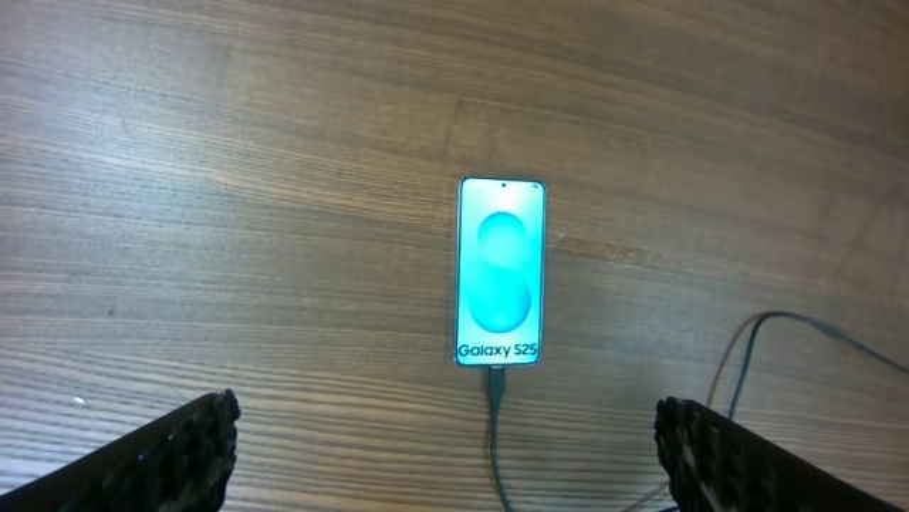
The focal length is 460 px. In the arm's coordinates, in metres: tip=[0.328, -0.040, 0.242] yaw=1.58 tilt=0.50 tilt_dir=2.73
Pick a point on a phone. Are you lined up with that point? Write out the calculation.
Phone: at (500, 204)
Spot straight below the gripper: (380, 301)
Offset right in the image ≈ 0.091 m
Offset up in the image ≈ 0.074 m
Image right, in the arm's axes = (cos(yaw), sin(yaw)) = (cos(1.58), sin(1.58)) = (-0.009, 1.000)
Image up, in the arm's axes = (-sin(yaw), cos(yaw)) = (-1.000, -0.009)
Move = offset right · image right + offset up · image up = 0.091 · (-0.009, 1.000) + 0.074 · (-1.000, -0.009) = (-0.075, 0.090) m
Target = tip + move = (0.328, -0.040) + (-0.075, 0.090) = (0.253, 0.050) m
Distance to move = √((-0.075)² + 0.090²) = 0.117 m
Lined up (within 0.02 m)? 0.117 ≥ 0.02, so no
